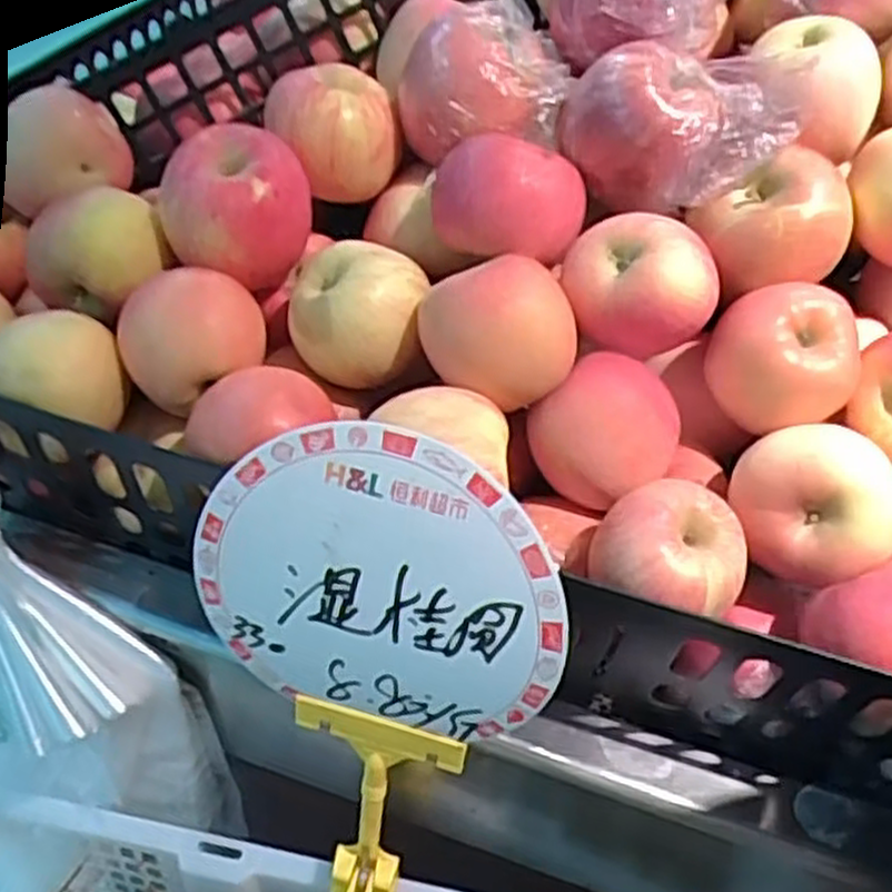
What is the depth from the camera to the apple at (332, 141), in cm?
49.9
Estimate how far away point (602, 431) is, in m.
0.410
